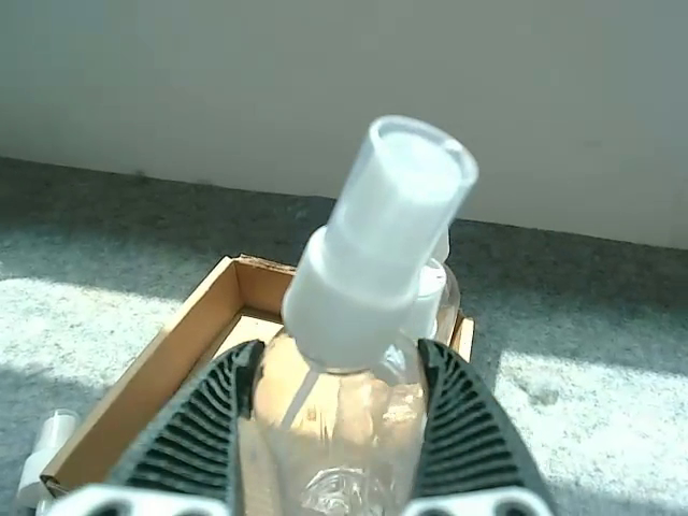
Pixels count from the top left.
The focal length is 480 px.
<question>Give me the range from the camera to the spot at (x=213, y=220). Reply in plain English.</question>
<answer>Around 40.0 centimetres.</answer>
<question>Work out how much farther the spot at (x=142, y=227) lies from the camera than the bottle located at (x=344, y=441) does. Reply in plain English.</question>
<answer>Estimated 27.6 centimetres.</answer>
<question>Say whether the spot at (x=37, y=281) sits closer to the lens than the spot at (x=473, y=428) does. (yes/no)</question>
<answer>No</answer>
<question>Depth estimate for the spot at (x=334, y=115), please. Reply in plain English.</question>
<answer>38.7 centimetres.</answer>
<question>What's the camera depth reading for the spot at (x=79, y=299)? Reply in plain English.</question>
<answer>Depth: 32.0 centimetres.</answer>
